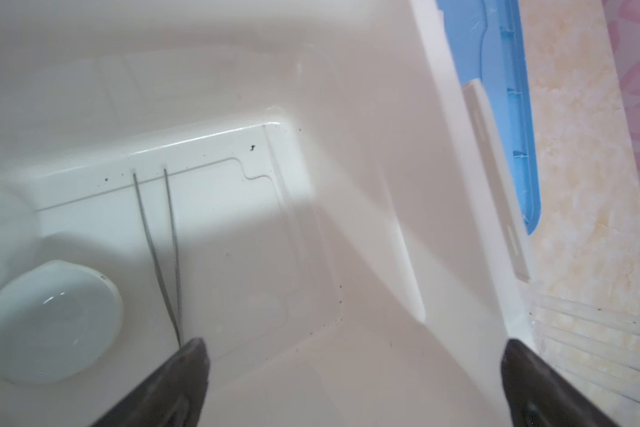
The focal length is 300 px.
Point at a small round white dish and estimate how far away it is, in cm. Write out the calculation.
Position in the image: (52, 320)
Opposite edges: (24, 274), (78, 374)
Size in the image = sqrt((78 - 24)**2 + (374 - 274)**2) = 114 px
Real size ~ 6.5 cm
Depth = focal length * real size / size in the image = 300 * 6.5 / 114 = 17.1 cm
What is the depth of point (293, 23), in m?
0.150
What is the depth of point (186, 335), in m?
0.224
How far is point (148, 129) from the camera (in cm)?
20.8
